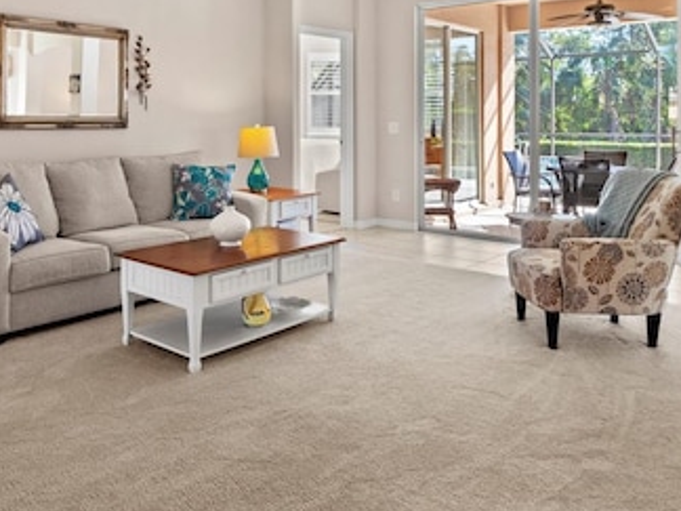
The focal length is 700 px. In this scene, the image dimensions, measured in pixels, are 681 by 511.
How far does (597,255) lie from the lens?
3846mm

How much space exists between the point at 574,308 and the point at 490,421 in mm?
1177

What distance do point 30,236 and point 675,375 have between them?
11.7 ft

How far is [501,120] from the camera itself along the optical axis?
888 centimetres

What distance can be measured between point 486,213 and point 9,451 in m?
7.05

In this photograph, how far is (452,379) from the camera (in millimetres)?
3460

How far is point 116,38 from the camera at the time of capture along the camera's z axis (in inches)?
213

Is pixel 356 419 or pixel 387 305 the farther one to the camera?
pixel 387 305

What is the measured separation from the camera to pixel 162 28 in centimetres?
583

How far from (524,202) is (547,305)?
4.03 metres

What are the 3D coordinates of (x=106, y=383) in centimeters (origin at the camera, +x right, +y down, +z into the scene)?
(-111, 60, 326)

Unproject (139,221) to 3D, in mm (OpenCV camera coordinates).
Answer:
(-1494, -251, 5090)

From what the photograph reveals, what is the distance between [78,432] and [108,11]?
379 cm

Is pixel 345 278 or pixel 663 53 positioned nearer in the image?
pixel 345 278

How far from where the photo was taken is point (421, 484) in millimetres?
2491

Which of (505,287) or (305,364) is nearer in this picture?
(305,364)

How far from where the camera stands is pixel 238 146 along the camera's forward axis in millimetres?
6552

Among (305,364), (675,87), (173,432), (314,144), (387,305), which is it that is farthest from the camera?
(314,144)

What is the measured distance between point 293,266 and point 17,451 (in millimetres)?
1800

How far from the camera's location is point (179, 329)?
3.93 m

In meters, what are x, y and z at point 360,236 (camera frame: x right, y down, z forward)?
(0.19, -0.21, 7.45)

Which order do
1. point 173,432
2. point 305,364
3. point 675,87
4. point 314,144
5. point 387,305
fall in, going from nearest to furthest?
point 173,432, point 305,364, point 387,305, point 675,87, point 314,144

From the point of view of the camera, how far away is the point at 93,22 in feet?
17.2
